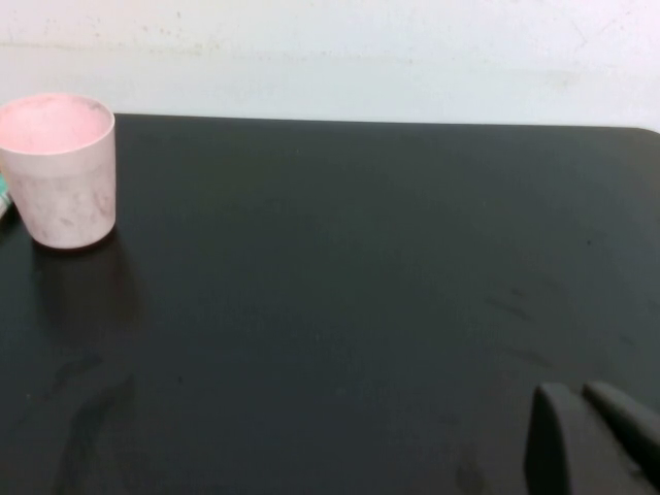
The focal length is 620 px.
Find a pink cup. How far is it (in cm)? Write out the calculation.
Position in the image: (56, 136)
Edges: (57, 94), (57, 248)
Size in pixels = 248 - 94 = 154 px
Physical size ≈ 11.2 cm
Depth = focal length × physical size / size in pixels = 620 × 11.2 / 154 = 45.1 cm
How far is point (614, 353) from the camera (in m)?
0.426
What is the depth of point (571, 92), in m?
0.672
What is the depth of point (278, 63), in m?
0.614
